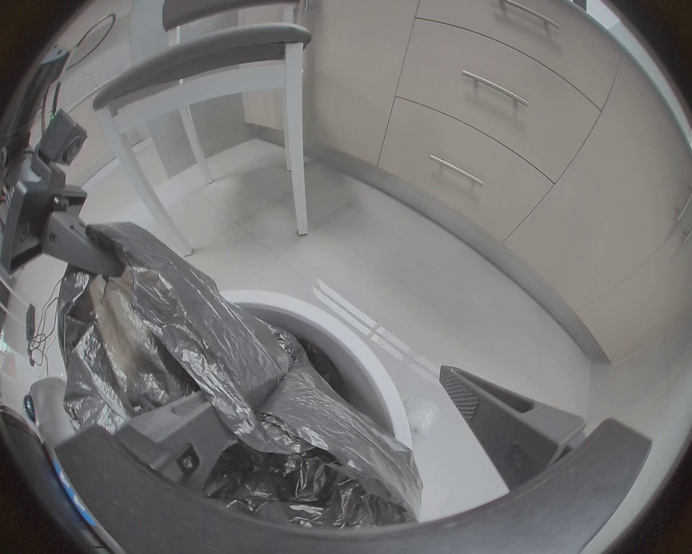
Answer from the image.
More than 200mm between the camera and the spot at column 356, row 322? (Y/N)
Y
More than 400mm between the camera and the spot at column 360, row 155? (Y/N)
Y
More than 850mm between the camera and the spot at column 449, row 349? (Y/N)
N
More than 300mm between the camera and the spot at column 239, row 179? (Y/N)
Y
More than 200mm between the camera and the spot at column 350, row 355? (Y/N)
N
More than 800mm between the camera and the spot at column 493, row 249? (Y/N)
N
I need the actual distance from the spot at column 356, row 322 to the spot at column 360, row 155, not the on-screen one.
approximately 522mm
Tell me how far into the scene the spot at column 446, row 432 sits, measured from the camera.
approximately 280mm
